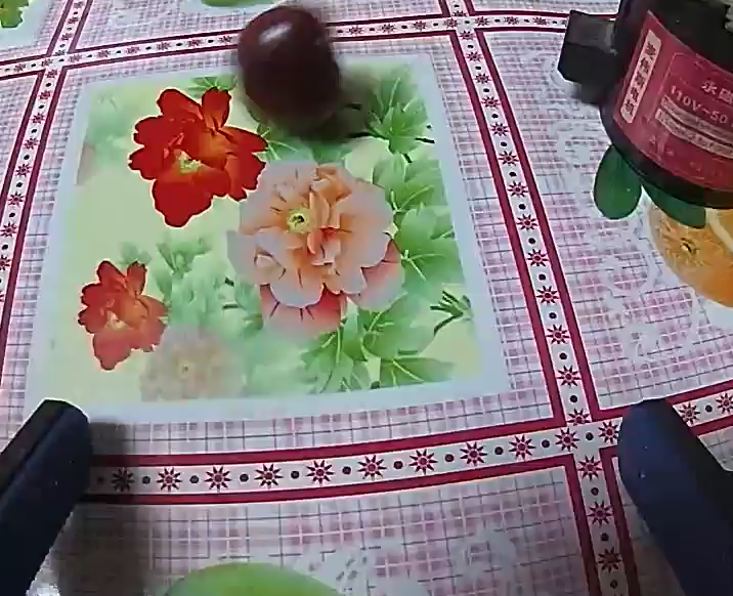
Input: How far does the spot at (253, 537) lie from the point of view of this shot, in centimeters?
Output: About 10.6 cm.
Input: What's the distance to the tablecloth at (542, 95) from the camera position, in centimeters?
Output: 15.8 cm or so.
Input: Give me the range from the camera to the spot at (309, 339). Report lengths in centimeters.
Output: I'd estimate 12.6 cm.
